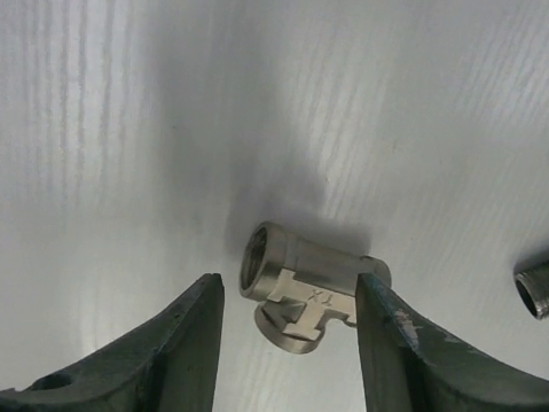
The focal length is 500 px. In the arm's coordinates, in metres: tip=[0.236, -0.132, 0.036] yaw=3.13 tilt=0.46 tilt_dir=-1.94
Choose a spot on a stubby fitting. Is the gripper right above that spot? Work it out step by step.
Stubby fitting: pixel (299, 274)
Where the gripper would land: (287, 277)
Error right in the image ~ 0.004 m
Error up in the image ~ -0.001 m
Image right, in the arm's axes = (cos(yaw), sin(yaw)) = (cos(3.13), sin(3.13)) = (-1.000, 0.012)
Image up, in the arm's axes = (-sin(yaw), cos(yaw)) = (-0.012, -1.000)
Move = error right * image right + error up * image up = 0.004 * (-1.000, 0.012) + (-0.001) * (-0.012, -1.000) = (-0.004, 0.001) m
New position = tip + move = (0.236, -0.132) + (-0.004, 0.001) = (0.232, -0.131) m
Distance to move = sqrt((-0.004)**2 + 0.001**2) = 0.004 m
Lined up (within 0.02 m)? 0.004 < 0.02, so yes
